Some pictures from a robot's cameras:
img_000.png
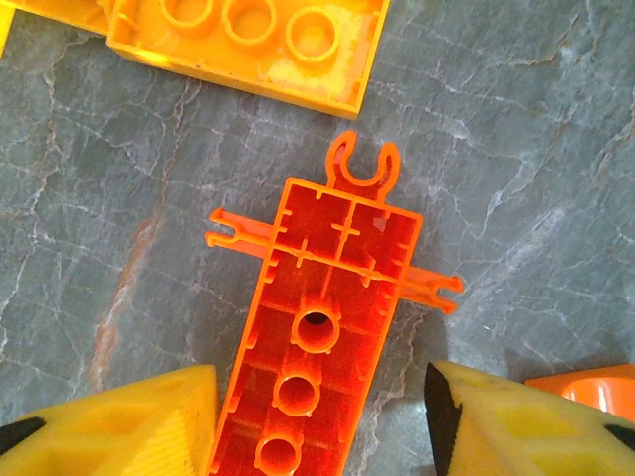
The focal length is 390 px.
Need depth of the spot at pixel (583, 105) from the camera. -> 0.106 m.
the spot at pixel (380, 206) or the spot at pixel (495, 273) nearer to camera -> The spot at pixel (380, 206).
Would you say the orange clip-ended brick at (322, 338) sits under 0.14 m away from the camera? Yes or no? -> Yes.
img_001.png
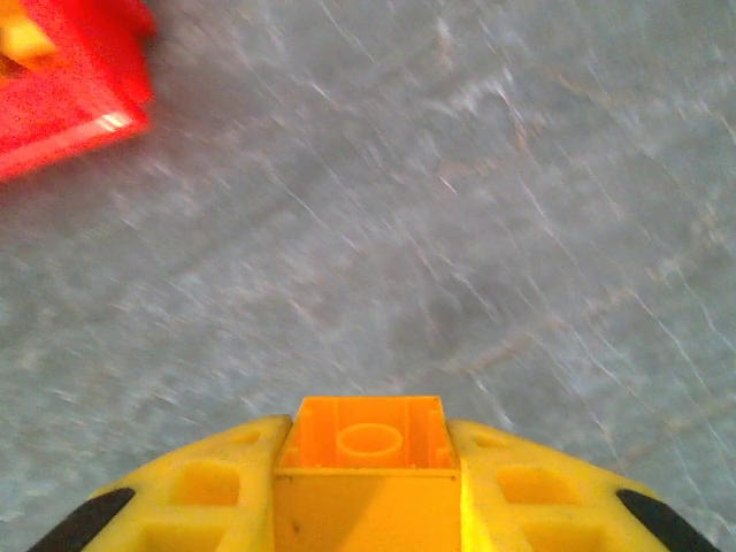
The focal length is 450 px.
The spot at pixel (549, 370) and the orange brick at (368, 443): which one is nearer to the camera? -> The orange brick at (368, 443).
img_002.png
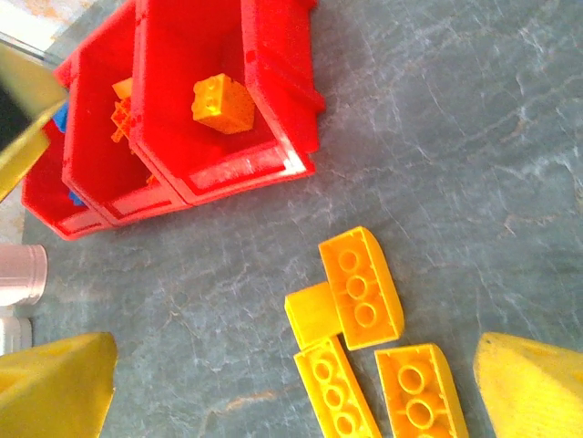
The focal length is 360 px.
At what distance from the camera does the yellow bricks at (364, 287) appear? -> 0.208 m.
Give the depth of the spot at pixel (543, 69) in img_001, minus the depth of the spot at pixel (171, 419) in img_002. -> -0.153 m.
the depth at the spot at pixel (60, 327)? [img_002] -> 0.477 m.
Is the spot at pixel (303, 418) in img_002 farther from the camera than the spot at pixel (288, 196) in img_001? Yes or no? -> Yes.
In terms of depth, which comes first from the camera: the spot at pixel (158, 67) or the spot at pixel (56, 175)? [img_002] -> The spot at pixel (158, 67).
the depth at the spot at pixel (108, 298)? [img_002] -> 0.411 m.
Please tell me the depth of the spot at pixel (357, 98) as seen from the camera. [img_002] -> 0.246 m.
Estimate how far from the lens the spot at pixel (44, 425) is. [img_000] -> 0.065 m.
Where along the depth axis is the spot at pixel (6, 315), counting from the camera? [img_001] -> 0.206 m.
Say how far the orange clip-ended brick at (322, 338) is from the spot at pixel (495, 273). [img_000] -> 0.054 m.
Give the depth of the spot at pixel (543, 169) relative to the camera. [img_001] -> 0.164 m.
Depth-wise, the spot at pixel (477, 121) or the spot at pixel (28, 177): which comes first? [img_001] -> The spot at pixel (477, 121).
